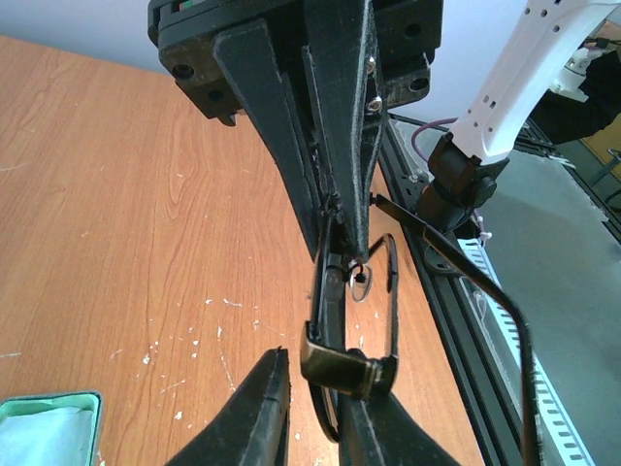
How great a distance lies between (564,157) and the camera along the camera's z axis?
960 mm

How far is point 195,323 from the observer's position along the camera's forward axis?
0.36 metres

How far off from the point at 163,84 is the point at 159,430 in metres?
0.52

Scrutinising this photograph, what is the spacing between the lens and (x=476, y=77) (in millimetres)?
758

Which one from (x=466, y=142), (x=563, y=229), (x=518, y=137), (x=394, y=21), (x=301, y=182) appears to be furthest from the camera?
(x=518, y=137)

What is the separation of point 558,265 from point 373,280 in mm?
368

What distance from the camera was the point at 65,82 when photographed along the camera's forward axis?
21.02 inches

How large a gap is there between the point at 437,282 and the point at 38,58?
0.65m

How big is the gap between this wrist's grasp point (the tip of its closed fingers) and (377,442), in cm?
4.1

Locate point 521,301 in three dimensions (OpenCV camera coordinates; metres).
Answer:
(0.304, 0.095, 0.535)

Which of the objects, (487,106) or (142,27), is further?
(142,27)

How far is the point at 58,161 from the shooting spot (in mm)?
438

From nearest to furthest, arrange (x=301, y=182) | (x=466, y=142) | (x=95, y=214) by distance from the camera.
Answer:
(x=301, y=182) < (x=95, y=214) < (x=466, y=142)

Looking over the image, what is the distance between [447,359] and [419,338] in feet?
0.13

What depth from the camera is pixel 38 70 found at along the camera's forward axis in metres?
0.53

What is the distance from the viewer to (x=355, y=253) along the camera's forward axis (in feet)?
0.37

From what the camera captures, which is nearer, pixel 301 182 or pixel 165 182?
pixel 301 182

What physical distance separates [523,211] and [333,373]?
2.462 ft

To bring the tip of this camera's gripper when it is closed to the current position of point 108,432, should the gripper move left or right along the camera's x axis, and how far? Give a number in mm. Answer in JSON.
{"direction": "left", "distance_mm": 152}

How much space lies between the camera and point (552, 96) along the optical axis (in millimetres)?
1281

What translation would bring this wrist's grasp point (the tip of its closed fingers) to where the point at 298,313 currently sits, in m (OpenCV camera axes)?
(-0.011, 0.050, 0.314)

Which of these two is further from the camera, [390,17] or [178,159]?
[178,159]

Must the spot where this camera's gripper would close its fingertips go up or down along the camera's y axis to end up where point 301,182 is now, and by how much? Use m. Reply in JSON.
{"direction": "up", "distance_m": 0.050}

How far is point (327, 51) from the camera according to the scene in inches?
4.33

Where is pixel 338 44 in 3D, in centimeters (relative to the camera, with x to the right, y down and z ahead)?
(0.9, -5.5, 10.9)

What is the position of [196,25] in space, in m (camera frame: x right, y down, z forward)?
(-0.035, -0.066, 0.120)

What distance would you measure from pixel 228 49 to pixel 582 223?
855mm
